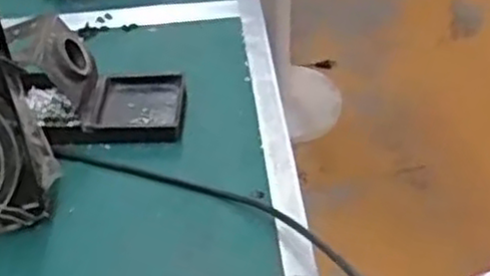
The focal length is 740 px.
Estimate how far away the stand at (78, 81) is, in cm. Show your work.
Edge pixels: (22, 79), (184, 80)
Actual size ≈ 11.9 cm
Size in the image = √((184 - 22)² + (80 - 79)²) = 162 px
Distance from the camera = focal length × actual size / size in the image = 740 × 11.9 / 162 = 54.4 cm
